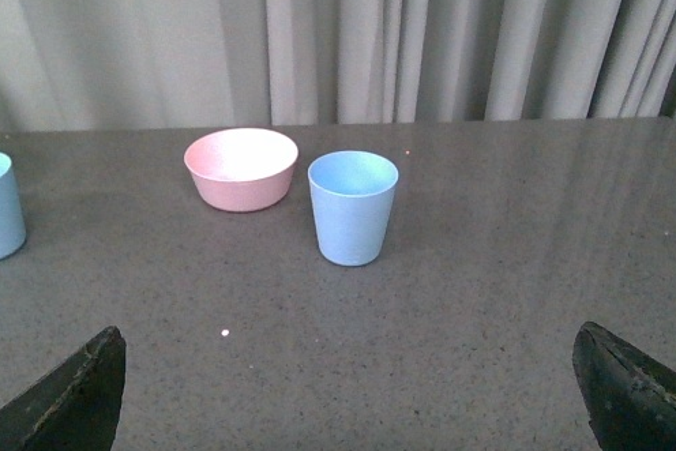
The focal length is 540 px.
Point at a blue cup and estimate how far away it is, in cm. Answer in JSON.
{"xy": [352, 183], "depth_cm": 50.7}
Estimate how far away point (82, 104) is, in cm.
73.4
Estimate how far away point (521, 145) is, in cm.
69.1
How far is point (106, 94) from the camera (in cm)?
73.9
